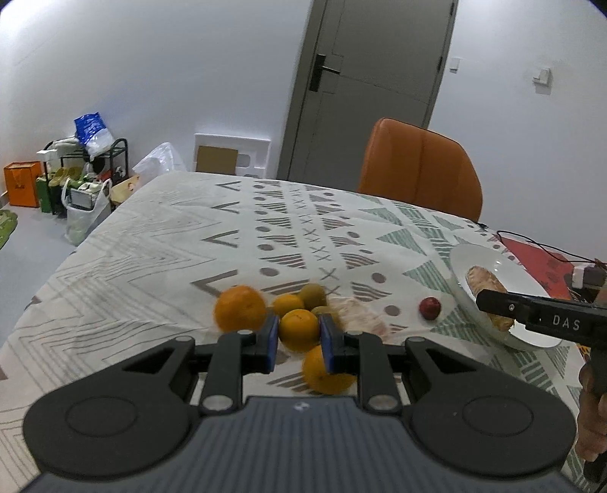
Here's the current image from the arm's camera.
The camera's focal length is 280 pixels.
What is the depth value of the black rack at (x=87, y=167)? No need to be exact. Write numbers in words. fifty-two inches
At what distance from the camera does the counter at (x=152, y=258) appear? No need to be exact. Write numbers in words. ten inches
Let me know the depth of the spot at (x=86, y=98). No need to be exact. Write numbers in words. forty-eight inches
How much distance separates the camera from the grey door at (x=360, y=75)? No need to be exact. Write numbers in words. fifty-five inches
